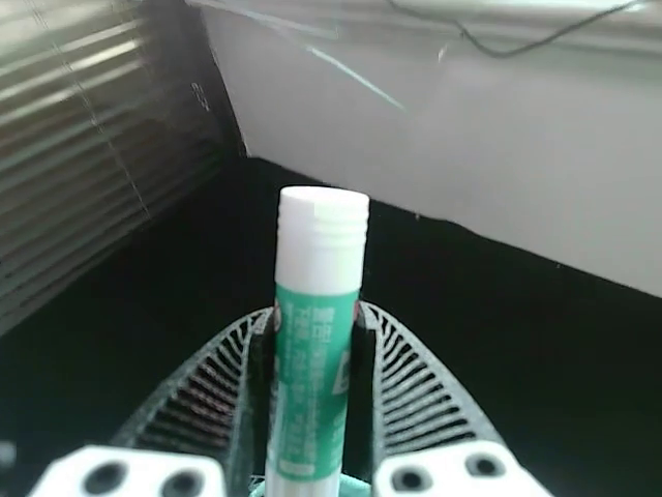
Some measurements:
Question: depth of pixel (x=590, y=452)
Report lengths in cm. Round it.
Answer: I'd estimate 37 cm.

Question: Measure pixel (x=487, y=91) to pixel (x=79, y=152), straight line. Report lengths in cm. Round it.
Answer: The distance is about 53 cm.

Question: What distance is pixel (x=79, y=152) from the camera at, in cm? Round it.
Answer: I'd estimate 64 cm.

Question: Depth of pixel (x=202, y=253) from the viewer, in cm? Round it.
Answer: Pixel (x=202, y=253) sits about 70 cm away.

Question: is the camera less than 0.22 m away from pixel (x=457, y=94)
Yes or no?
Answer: No.

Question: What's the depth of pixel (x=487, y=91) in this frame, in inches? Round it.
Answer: Somewhere near 17 in.

